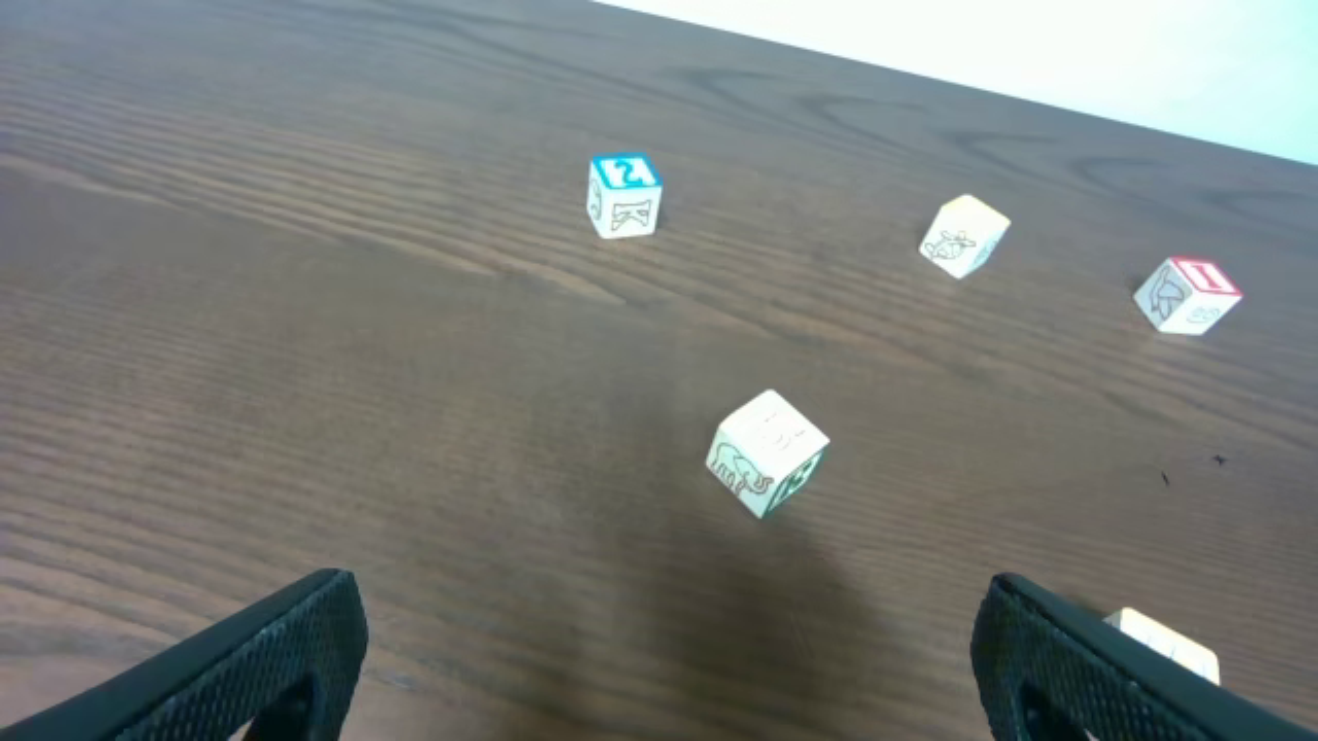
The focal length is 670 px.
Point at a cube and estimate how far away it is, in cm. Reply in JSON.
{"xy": [767, 451], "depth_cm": 23.4}
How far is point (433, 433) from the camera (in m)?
0.253
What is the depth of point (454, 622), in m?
0.209
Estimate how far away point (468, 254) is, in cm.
32.1
